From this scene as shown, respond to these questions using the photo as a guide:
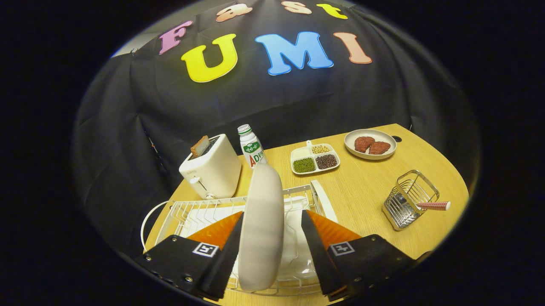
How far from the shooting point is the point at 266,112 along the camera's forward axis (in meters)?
0.632

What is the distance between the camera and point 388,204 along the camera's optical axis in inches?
7.54

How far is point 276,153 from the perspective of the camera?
562mm

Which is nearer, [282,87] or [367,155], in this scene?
[367,155]

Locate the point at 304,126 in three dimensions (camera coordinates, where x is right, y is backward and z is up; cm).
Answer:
(14.4, -68.0, 19.0)

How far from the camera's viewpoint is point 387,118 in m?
0.641

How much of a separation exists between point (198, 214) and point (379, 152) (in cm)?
58.8

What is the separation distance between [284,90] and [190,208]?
2.218 ft

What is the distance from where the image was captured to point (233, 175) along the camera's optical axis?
0.414 m

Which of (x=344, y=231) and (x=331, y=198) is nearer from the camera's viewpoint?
(x=344, y=231)

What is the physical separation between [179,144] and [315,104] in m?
0.784

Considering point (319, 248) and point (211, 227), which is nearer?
point (319, 248)

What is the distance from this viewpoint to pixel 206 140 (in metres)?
0.426

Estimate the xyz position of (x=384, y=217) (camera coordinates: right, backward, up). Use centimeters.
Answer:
(22.1, -19.4, -13.9)

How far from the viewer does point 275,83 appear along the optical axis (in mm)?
562

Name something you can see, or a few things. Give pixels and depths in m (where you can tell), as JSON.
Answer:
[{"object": "white toaster", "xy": [211, 170], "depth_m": 0.318}, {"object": "spoon", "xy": [434, 205]}, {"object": "wooden table", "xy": [361, 187], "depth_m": 0.290}, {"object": "metal wire basket", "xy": [409, 199]}, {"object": "small white bottle", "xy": [251, 146], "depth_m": 0.357}, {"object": "white wire dish rack", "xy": [191, 212]}]

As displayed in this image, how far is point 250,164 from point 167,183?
2.578 feet

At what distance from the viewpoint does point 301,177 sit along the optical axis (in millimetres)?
390
